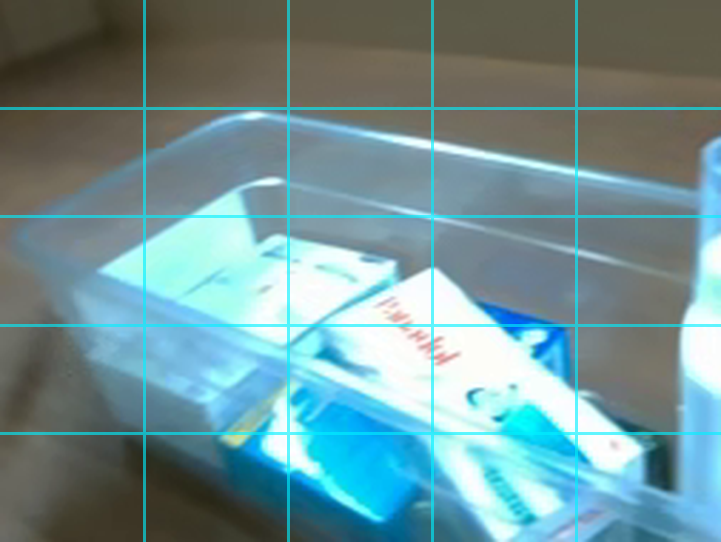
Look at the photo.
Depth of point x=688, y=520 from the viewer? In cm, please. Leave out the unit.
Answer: 18.8
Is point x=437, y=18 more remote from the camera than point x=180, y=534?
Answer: yes
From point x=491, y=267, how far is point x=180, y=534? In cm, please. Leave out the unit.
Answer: 15.8
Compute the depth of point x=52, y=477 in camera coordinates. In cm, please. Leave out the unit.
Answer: 39.5
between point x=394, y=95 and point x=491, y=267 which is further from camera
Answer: point x=394, y=95
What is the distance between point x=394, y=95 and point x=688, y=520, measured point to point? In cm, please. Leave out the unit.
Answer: 55.8
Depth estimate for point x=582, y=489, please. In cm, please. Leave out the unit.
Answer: 20.2
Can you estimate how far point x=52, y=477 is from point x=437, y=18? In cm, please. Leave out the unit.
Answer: 51.1
